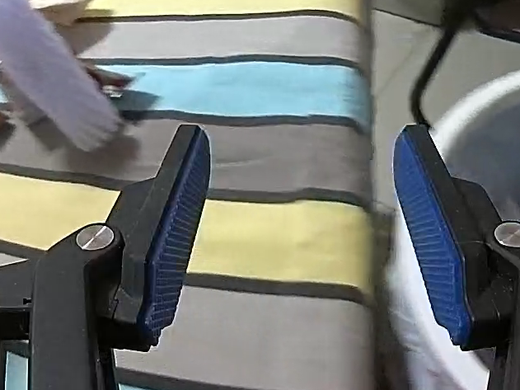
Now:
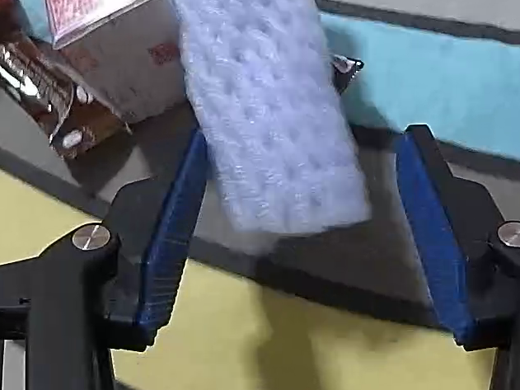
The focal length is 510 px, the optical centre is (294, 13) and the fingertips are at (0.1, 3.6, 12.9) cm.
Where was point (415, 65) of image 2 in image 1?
[166, 81]
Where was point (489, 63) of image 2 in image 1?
[207, 73]
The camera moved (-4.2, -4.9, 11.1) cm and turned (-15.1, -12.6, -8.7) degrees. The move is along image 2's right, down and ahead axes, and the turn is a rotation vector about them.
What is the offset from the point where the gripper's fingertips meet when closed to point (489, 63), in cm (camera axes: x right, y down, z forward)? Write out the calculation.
Match in image 1: (207, 73)
Lens distortion: too large to triangulate
Depth ~ 16.8 cm
Right of the camera ~ 6.8 cm
Down from the camera ~ 1.7 cm
From the fingertips = (right, down, depth) - fingertips = (6.8, 1.7, 16.8) - (0.1, 3.6, 12.9) = (6.7, -1.9, 3.9) cm
Is that point where the fingertips would close? no
